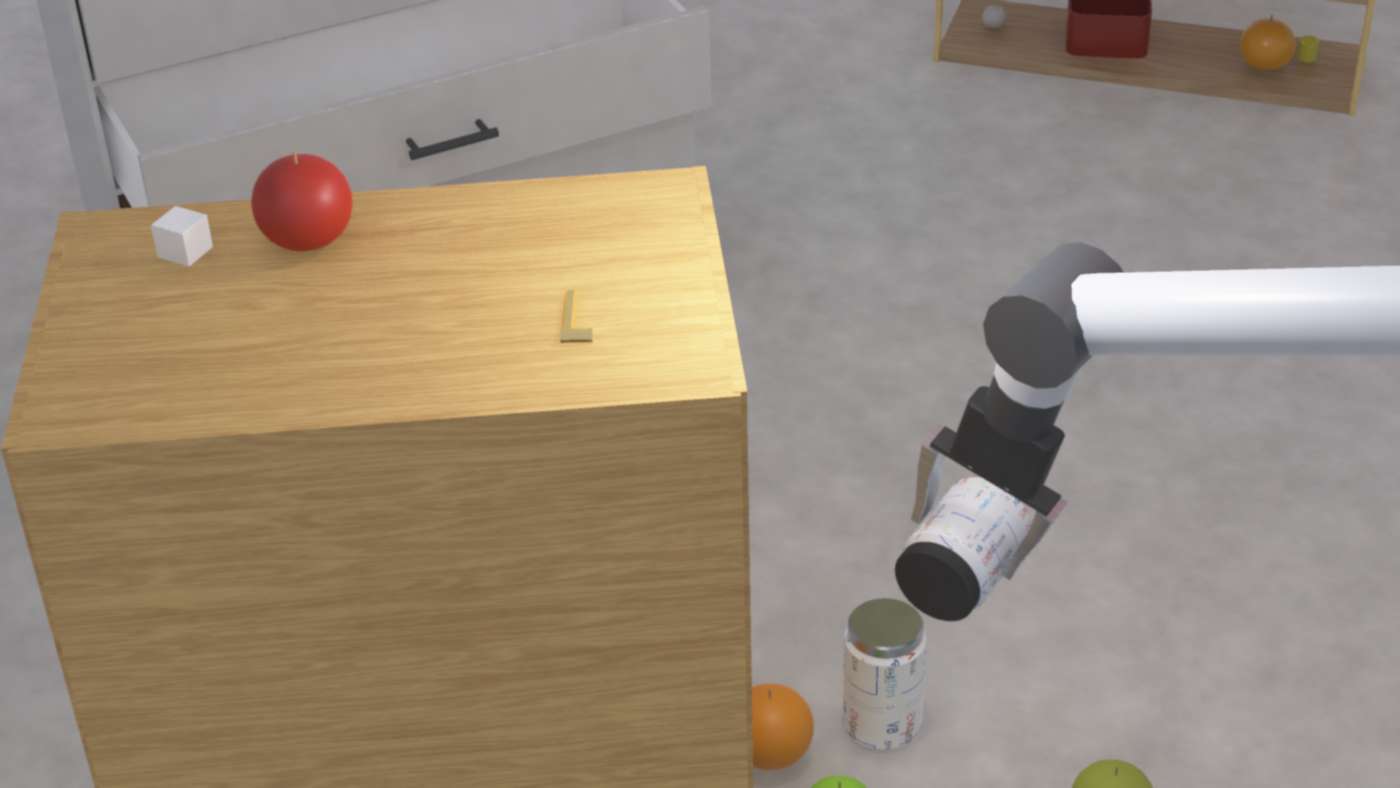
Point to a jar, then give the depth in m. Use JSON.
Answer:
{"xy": [961, 549], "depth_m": 1.792}

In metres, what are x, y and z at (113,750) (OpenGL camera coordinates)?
(-0.438, -0.266, -1.660)

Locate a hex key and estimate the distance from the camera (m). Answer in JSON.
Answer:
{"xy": [570, 322], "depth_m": 1.572}

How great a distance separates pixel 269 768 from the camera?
1686 millimetres

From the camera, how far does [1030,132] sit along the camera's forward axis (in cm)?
307.2

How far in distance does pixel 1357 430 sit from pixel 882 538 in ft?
1.894

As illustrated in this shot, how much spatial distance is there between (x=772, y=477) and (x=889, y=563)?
0.191 meters

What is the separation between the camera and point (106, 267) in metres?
1.659

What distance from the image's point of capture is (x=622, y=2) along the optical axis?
8.896ft

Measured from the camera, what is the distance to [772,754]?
2.095m

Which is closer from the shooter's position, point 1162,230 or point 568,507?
point 568,507

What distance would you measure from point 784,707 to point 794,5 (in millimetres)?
1567

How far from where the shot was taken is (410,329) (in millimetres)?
1586

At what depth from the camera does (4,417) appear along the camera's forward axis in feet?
8.581

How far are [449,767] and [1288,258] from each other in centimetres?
152.0

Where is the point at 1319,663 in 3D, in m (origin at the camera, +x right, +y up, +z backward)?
(0.623, -0.271, -2.234)

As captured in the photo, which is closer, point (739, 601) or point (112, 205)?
point (739, 601)

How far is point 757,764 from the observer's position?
2.109 m
